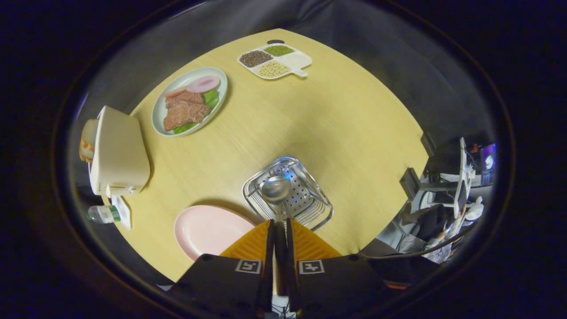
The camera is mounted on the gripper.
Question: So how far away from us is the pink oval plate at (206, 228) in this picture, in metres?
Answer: Around 0.229m.

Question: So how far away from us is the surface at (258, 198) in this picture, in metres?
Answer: Around 0.250m.

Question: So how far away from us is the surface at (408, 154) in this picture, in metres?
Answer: Around 0.290m.

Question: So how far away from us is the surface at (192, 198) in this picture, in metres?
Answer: Around 0.241m.

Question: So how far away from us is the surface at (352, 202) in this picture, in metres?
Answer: Around 0.268m.

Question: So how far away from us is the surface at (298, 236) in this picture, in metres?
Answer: Around 0.107m.

